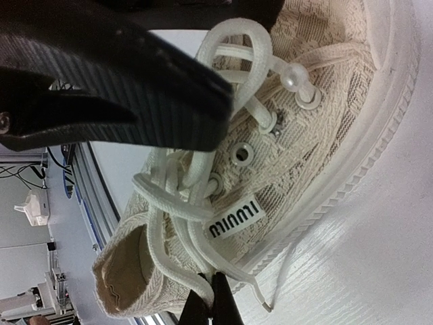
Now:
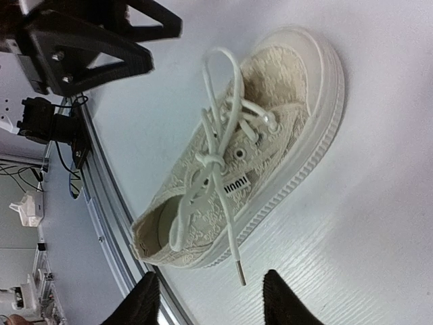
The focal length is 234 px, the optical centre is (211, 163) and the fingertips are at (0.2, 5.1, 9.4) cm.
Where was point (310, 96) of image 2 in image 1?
[376, 28]
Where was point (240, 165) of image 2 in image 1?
[244, 178]
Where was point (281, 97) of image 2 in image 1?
[313, 37]
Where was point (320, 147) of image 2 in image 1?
[388, 130]
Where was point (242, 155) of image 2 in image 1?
[247, 157]
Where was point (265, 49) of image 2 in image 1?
out of view
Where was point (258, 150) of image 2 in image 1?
[277, 146]
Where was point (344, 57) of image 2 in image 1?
out of view
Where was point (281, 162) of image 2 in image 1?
[325, 166]
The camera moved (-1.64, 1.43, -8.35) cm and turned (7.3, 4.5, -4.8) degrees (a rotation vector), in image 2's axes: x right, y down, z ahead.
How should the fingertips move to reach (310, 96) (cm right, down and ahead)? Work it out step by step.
Match in image 1: (376, 28)
Lens distortion: too large to triangulate
Depth by eye ~ 14.6 cm
Right of the camera ~ 6.8 cm
Down from the camera ~ -4.6 cm
Offset = (right, down, depth) - fingertips = (6.8, -4.6, 14.6) - (0.2, 5.1, 9.4) = (6.6, -9.7, 5.2) cm
Is that point where the fingertips would close? no
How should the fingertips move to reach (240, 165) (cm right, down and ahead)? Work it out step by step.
Match in image 1: (244, 178)
Lens distortion: small
With the camera's turn undone = (244, 178) rotated by (-7.3, -4.5, 4.8) degrees = (223, 210)
Disparity in y = 210 - 165 = 45 px
Pixels from centre = 210 - 163 = 47 px
Depth = (focal length * move down - pixels from centre * move ahead) / disparity = (234 * 1.43 - 47 * (-8.35)) / 45 = (334.62 - (-392.45)) / 45 = 727.07 / 45 = 16.2 cm
Right of the camera = (x - centre x) * depth / focal length = (240 - 211) * 16.2 / 234 = 2.0 cm
Down from the camera = (y - centre y) * depth / focal length = (165 - 163) * 16.2 / 234 = 0.1 cm
Offset = (right, down, depth) - fingertips = (2.0, 0.1, 16.2) - (0.2, 5.1, 9.4) = (1.8, -5.0, 6.8) cm
Is that point where the fingertips would close? no
